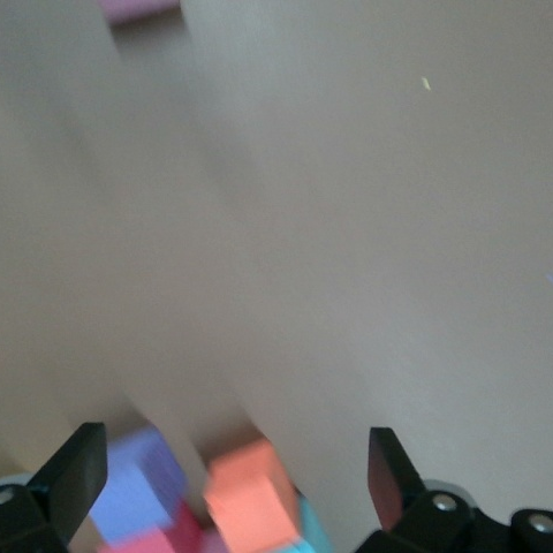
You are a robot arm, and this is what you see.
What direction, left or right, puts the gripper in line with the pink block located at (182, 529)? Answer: left
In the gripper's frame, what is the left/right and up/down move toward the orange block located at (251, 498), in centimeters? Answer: left by 0.2 cm, down by 12.7 cm
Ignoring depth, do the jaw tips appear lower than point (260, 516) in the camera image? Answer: no
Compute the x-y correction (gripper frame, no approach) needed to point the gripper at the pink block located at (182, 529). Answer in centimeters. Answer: left by 6.5 cm, down by 17.9 cm
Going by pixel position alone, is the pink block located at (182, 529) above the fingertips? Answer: no
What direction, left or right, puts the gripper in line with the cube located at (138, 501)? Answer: left
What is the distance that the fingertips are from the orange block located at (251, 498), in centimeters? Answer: 22.0 cm
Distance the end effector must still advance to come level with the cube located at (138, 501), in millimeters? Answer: 185 mm
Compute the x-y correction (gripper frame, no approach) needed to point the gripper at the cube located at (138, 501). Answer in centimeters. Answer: left by 9.4 cm, down by 13.4 cm
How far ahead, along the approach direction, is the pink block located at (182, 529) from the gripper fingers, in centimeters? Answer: 21.6 cm
